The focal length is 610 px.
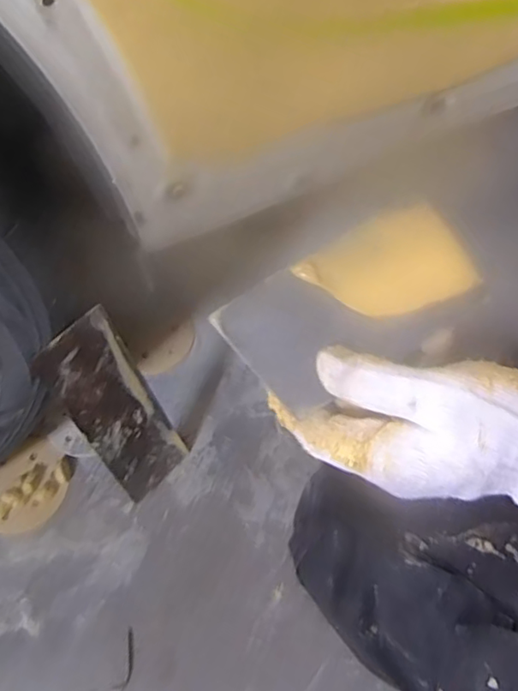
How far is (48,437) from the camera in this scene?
79.3cm

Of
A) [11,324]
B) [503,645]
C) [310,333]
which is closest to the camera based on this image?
[310,333]

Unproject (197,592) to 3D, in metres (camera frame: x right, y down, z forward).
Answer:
(-0.072, 0.267, 0.705)

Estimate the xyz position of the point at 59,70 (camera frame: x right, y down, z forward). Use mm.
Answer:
(-125, -172, 353)

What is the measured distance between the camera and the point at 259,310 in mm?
335

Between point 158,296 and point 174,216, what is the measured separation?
34.9 centimetres

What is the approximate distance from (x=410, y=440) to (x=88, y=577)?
20.27 inches

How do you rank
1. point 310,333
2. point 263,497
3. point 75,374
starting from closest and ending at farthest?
point 310,333
point 75,374
point 263,497

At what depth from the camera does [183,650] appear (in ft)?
2.22

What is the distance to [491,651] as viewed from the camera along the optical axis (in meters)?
0.40

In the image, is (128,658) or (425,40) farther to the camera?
(128,658)

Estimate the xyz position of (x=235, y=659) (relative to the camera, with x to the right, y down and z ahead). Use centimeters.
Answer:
(-2.9, 32.3, 68.0)

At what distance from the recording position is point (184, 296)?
891 mm

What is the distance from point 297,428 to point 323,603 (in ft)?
0.63

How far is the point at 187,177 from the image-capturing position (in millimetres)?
496

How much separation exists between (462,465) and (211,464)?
0.50 meters

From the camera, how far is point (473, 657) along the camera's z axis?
0.41 meters

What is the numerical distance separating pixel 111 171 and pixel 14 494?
1.549 feet

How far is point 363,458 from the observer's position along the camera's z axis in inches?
12.51

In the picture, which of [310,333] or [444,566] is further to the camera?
[444,566]

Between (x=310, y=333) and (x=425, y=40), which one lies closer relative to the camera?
(x=310, y=333)

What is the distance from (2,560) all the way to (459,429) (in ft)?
1.98

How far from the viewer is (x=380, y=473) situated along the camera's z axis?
1.042 ft
